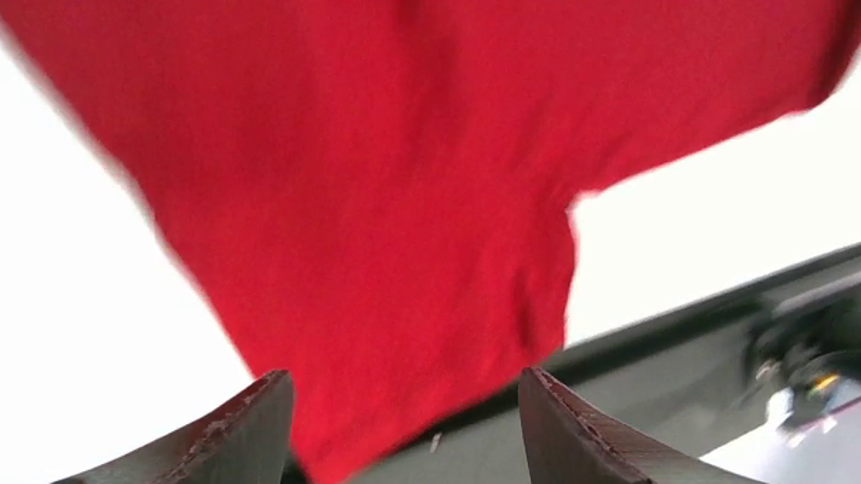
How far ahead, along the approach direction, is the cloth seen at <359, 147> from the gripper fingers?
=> 14.3 cm
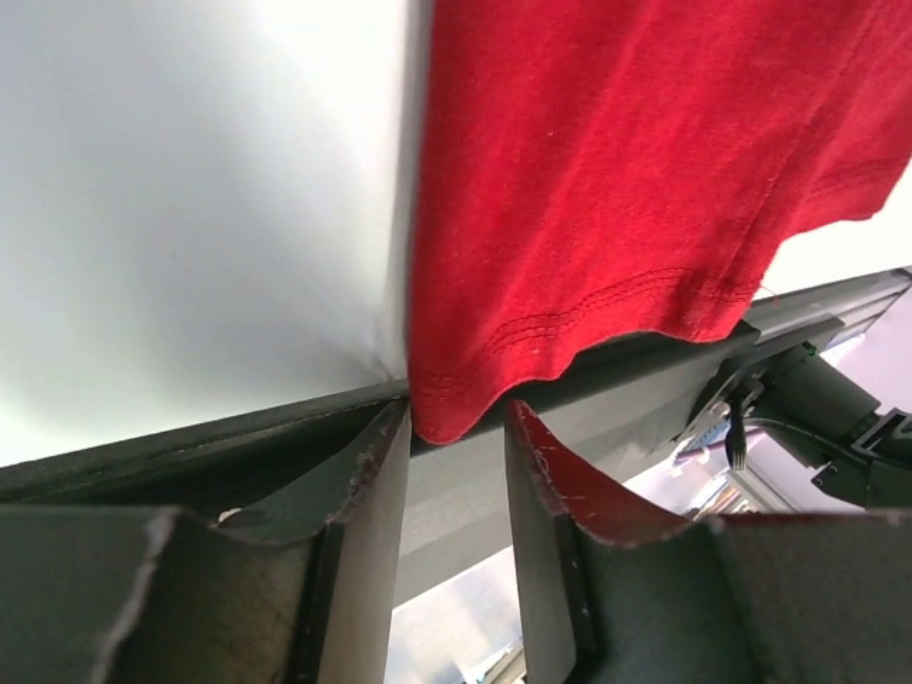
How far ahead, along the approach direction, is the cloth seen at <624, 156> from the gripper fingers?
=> 3.0 cm
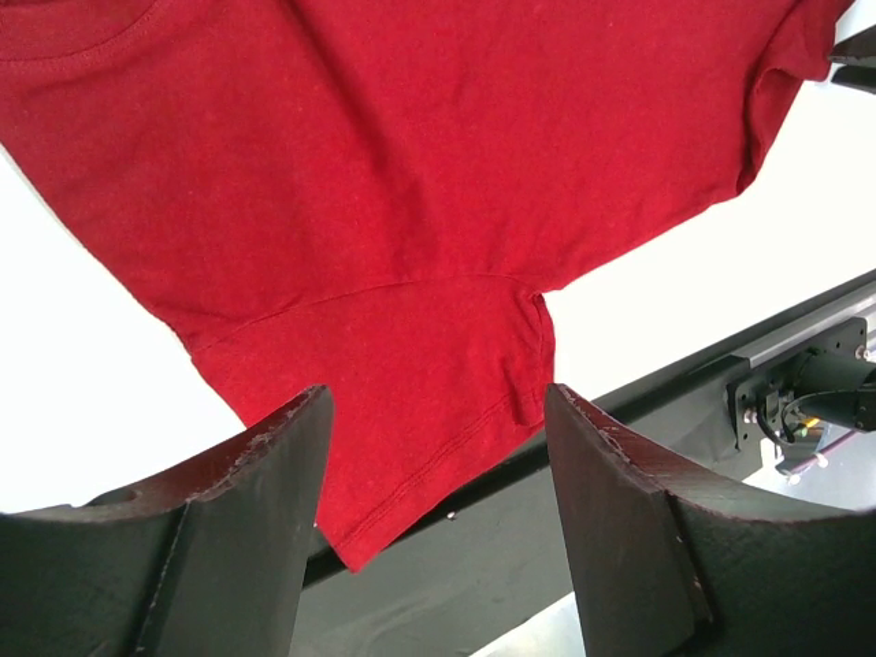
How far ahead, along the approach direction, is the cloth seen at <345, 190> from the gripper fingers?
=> 17.1 cm
